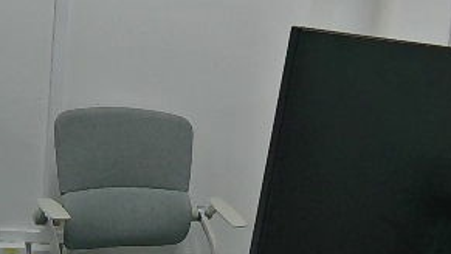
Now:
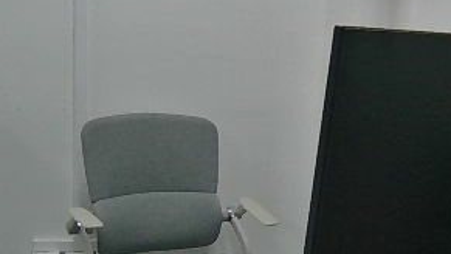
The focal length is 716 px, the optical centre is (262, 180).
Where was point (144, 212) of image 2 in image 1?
[114, 207]
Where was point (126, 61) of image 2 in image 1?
[104, 54]
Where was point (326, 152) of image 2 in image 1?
[274, 151]
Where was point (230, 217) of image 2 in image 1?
[199, 216]
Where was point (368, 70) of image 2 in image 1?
[320, 73]
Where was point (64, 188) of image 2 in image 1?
[34, 178]
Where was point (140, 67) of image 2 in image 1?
[118, 61]
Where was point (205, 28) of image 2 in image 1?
[185, 26]
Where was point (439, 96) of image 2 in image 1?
[391, 103]
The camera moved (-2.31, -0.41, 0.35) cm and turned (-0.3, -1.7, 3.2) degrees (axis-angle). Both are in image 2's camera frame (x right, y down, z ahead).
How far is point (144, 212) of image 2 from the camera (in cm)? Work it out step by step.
Match in image 1: (114, 207)
Lens distortion: small
Corrected for the turn = (114, 207) rotated by (0.3, 1.7, -3.2) degrees = (138, 211)
Shift in x = 138 - 144 = -6 px, too small to triangulate
Depth by eye: about 221.4 cm
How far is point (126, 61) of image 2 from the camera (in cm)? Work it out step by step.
Match in image 1: (104, 54)
Lens distortion: small
Corrected for the turn = (104, 54) rotated by (0.3, 1.7, -3.2) degrees = (119, 59)
Shift in x = 119 - 126 = -7 px, too small to triangulate
Depth by eye: about 229.9 cm
